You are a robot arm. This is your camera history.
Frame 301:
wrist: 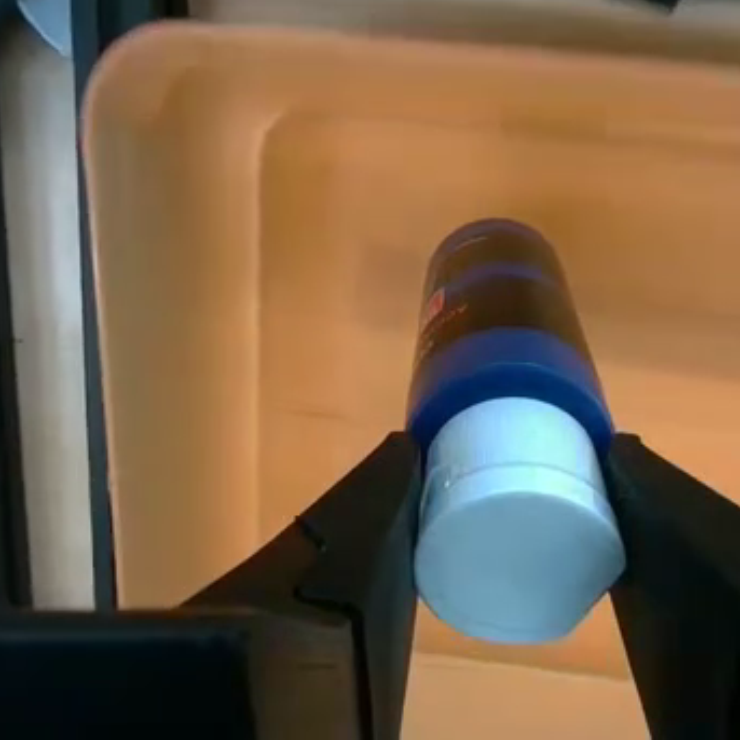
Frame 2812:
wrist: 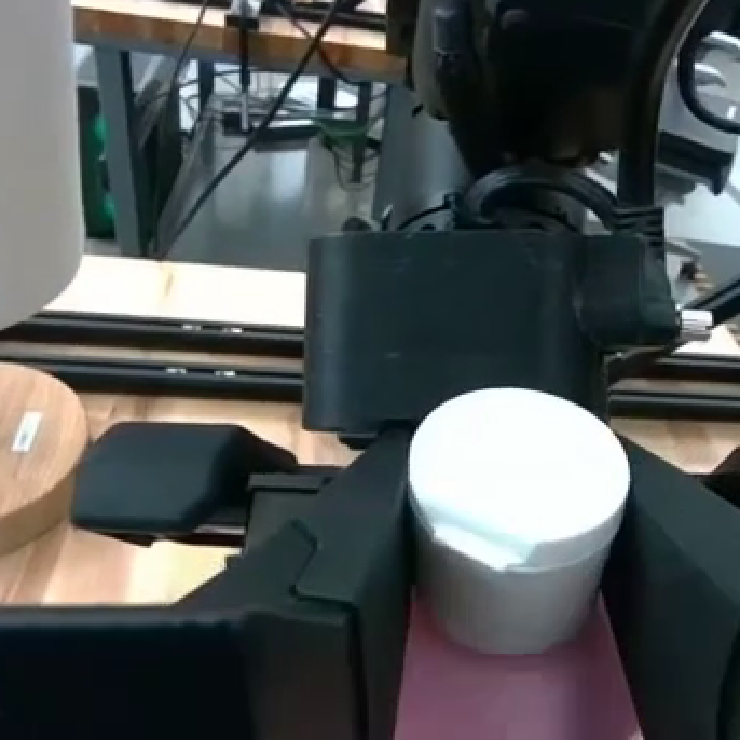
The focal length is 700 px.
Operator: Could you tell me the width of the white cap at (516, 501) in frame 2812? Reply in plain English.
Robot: The real-world width of the white cap at (516, 501) in frame 2812 is close to 27 millimetres.
